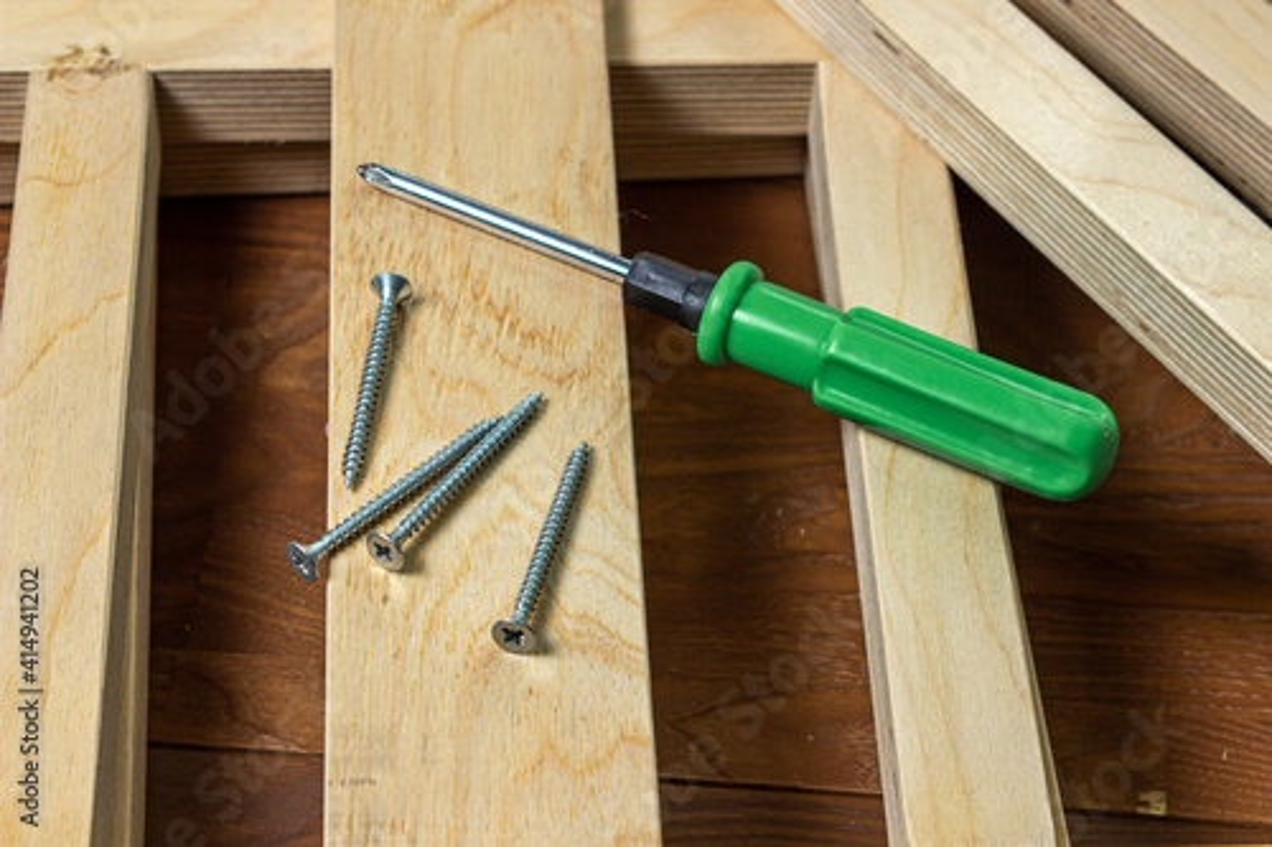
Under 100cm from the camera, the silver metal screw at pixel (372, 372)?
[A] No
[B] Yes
[B] Yes

